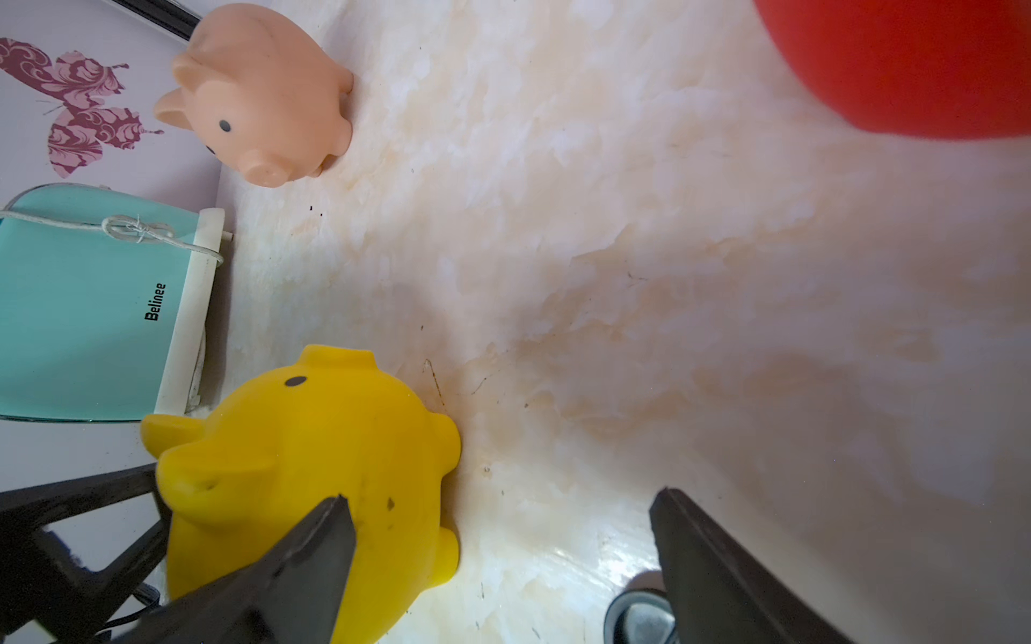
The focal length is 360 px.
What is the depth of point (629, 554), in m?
0.128
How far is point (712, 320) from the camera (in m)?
0.121
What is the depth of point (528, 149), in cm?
18.1
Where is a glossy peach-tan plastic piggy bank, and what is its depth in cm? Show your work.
Location: (255, 99)
Endpoints: (221, 160), (308, 35)
Apparent size = √((308 − 221)² + (160 − 35)²) = 152 px
True size ≈ 11.0 cm
Depth = focal length × true size ÷ apparent size = 360 × 11.0 ÷ 152 = 26.1 cm
